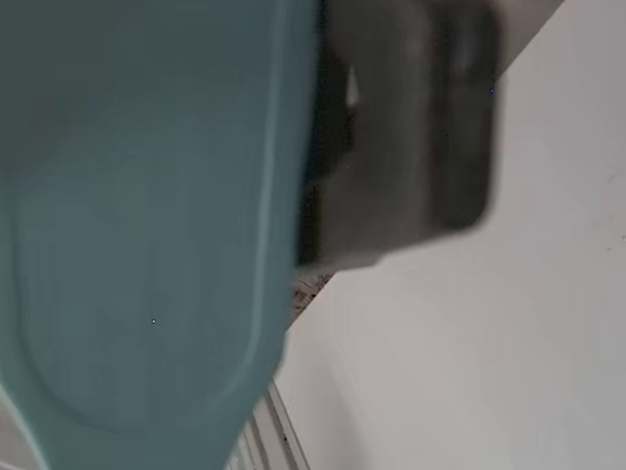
Could you work out the distance between pixel <522, 13> and pixel <68, 403> in meters?
Answer: 0.749 m
Tell me the distance from the viewpoint to pixel <522, 13>. I need it in meters.
Answer: 0.750 m
farther from camera: pixel <211, 435> than pixel <333, 414>? Reply YES or NO.
Answer: NO
what is distance of pixel <35, 236> to the camera
I need it in meters.
Answer: 0.068 m
